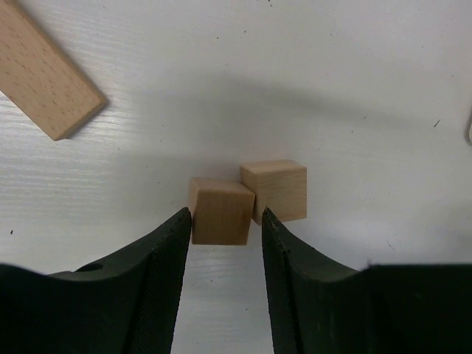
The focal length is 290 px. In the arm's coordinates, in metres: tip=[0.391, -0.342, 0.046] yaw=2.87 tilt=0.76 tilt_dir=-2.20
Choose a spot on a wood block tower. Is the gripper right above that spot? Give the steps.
Wood block tower: at (274, 189)
Spot straight below the gripper: (224, 212)
Gap right in the image ~ 0.027 m
Gap up in the image ~ 0.010 m
Image right, in the arm's axes = (cos(yaw), sin(yaw)) = (cos(2.87), sin(2.87)) = (-0.963, 0.268)
Image up, in the arm's axes = (-sin(yaw), cos(yaw)) = (-0.268, -0.963)
Move = gap right * image right + gap up * image up = 0.027 * (-0.963, 0.268) + 0.010 * (-0.268, -0.963) = (-0.029, -0.002) m
Goal = tip + move = (0.391, -0.342) + (-0.029, -0.002) = (0.362, -0.344) m
Distance to move = sqrt((-0.029)**2 + (-0.002)**2) = 0.029 m
Lined up (within 0.02 m)? 0.029 >= 0.02, so no
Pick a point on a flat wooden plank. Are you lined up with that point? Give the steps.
Flat wooden plank: at (44, 74)
Spot straight below the gripper: (224, 212)
Gap right in the image ~ -0.080 m
Gap up in the image ~ 0.066 m
Image right, in the arm's axes = (cos(yaw), sin(yaw)) = (cos(2.87), sin(2.87)) = (-0.963, 0.268)
Image up, in the arm's axes = (-sin(yaw), cos(yaw)) = (-0.268, -0.963)
Move = gap right * image right + gap up * image up = -0.080 * (-0.963, 0.268) + 0.066 * (-0.268, -0.963) = (0.059, -0.085) m
Goal = tip + move = (0.391, -0.342) + (0.059, -0.085) = (0.450, -0.427) m
Distance to move = sqrt(0.059**2 + (-0.085)**2) = 0.103 m
Lined up (within 0.02 m)? 0.103 >= 0.02, so no
